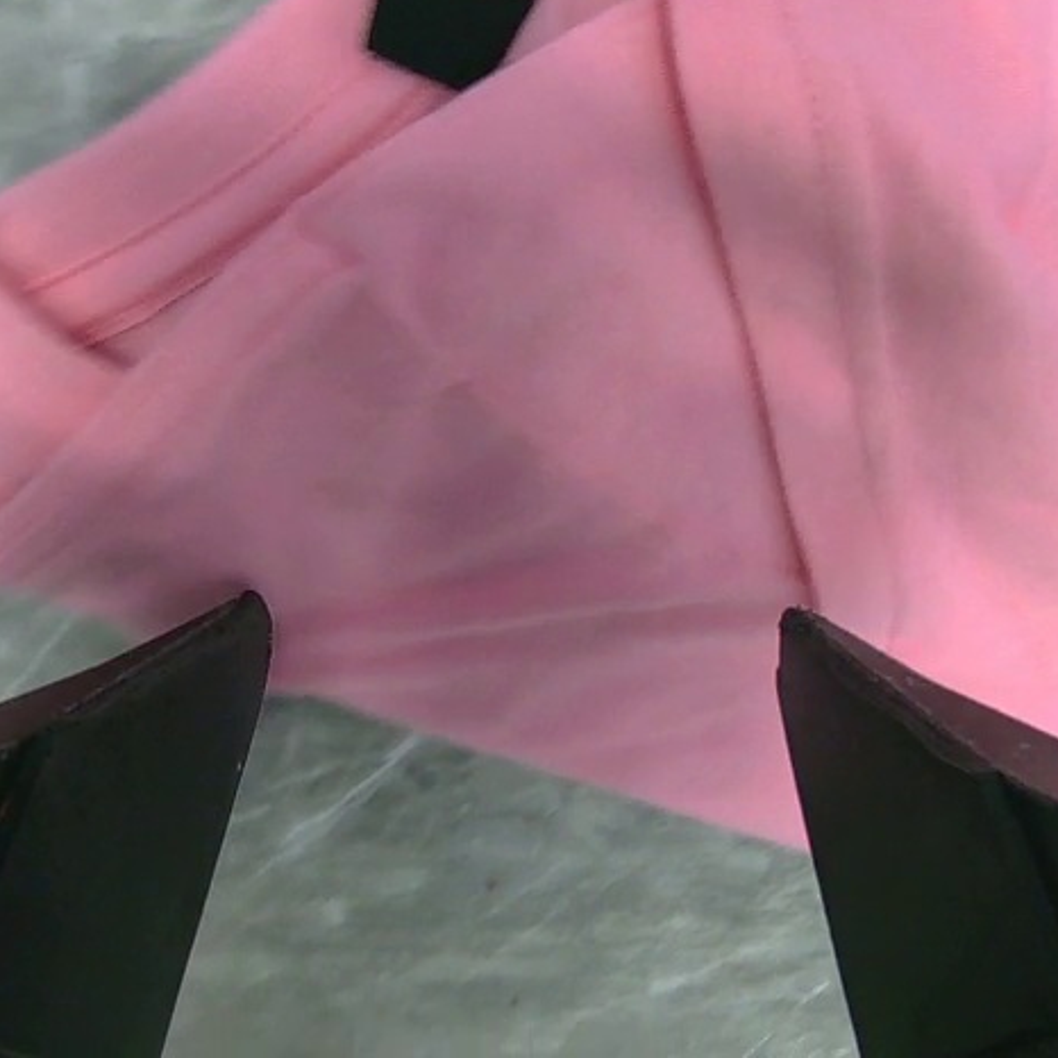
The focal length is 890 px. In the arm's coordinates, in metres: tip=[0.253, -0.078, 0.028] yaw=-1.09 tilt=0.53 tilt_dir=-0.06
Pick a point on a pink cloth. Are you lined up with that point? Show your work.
Pink cloth: pixel (843, 291)
Going straight down, the gripper lands at: (496, 575)
Error right in the image ~ 0.061 m
Error up in the image ~ 0.050 m
Image right, in the arm's axes = (cos(yaw), sin(yaw)) = (cos(-1.09), sin(-1.09)) = (0.462, -0.887)
Image up, in the arm's axes = (-sin(yaw), cos(yaw)) = (0.887, 0.462)
Move = error right * image right + error up * image up = 0.061 * (0.462, -0.887) + 0.050 * (0.887, 0.462) = (0.073, -0.031) m
New position = tip + move = (0.253, -0.078) + (0.073, -0.031) = (0.326, -0.109) m
Distance to move = sqrt(0.073**2 + (-0.031)**2) = 0.079 m
Lined up (within 0.02 m)? 0.079 >= 0.02, so no
